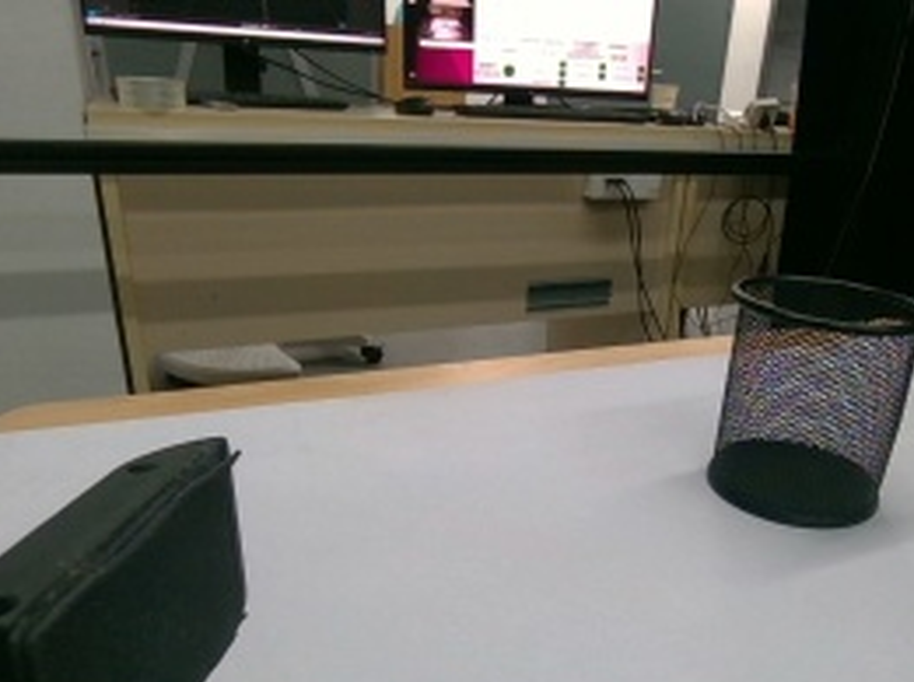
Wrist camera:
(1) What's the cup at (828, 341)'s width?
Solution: Around 7.6 cm
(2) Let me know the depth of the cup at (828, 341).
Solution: Around 31.5 cm
